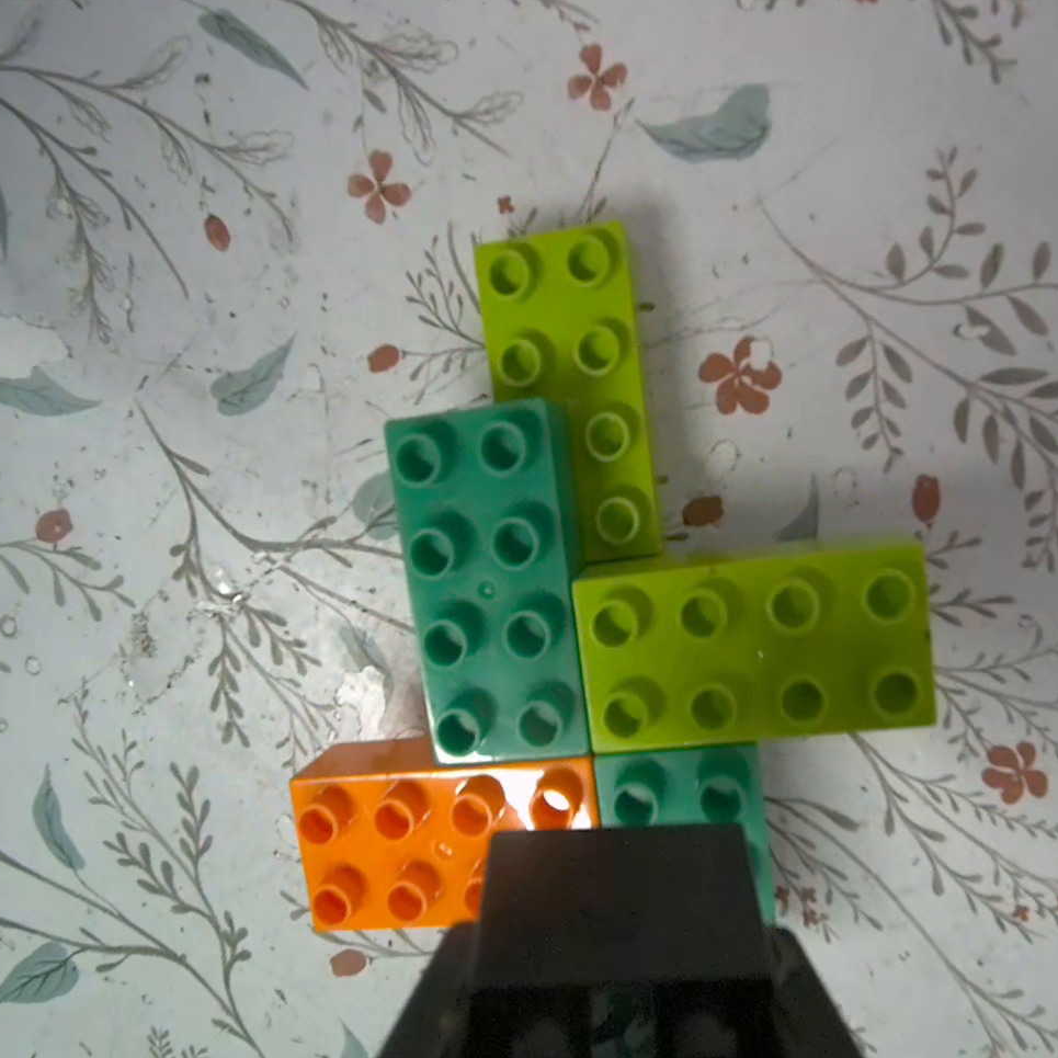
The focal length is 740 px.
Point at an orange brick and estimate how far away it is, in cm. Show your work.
Pixel: (401, 821)
Endpoints: (298, 841), (594, 819)
Size in the image = sqrt((594 - 298)^2 + (841 - 819)^2) = 297 px
Real size: about 6.0 cm
Distance = focal length * real size / size in the image = 740 * 6.0 / 297 = 14.9 cm
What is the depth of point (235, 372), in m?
0.18
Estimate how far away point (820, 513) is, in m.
0.17
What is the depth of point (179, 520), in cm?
18.9
